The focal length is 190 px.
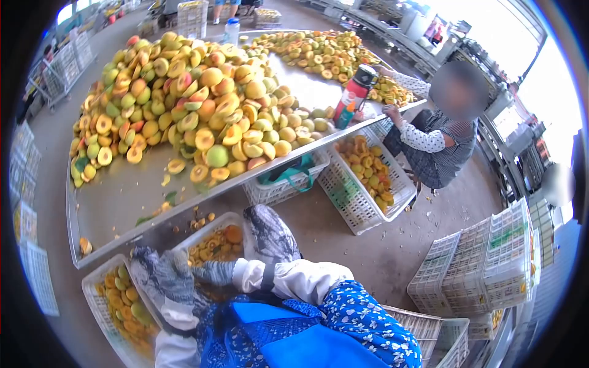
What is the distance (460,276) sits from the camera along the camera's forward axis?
0.563 m

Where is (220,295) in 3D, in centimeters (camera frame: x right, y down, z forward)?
(-28.0, 43.1, 54.5)

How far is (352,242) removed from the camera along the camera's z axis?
98.4cm

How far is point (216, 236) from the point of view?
0.627 m

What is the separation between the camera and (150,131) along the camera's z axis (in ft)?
1.674

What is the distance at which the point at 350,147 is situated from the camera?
1.031m

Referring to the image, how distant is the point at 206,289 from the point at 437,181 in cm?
128.2

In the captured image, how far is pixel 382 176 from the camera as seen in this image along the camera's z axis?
104.2 cm

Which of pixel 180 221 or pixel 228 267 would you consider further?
pixel 180 221

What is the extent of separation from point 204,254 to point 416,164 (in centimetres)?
117.3

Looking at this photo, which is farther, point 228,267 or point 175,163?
point 175,163

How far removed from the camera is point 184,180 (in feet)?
1.675

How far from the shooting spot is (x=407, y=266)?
0.960 metres

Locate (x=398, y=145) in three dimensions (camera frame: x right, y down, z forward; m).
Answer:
(0.604, -0.187, 1.002)

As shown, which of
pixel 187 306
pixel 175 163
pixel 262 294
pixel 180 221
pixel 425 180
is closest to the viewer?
pixel 187 306

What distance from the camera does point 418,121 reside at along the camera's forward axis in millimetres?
1251

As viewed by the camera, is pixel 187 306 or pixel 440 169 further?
pixel 440 169

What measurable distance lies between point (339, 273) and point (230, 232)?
0.446 metres

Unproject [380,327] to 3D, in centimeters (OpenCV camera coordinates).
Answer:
(10.4, 18.8, 16.2)

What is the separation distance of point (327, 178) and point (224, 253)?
68.2 centimetres

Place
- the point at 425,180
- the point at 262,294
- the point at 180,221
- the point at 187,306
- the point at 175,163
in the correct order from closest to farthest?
the point at 187,306 → the point at 262,294 → the point at 175,163 → the point at 180,221 → the point at 425,180

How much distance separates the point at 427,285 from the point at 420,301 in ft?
0.493

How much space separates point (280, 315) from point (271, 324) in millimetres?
41
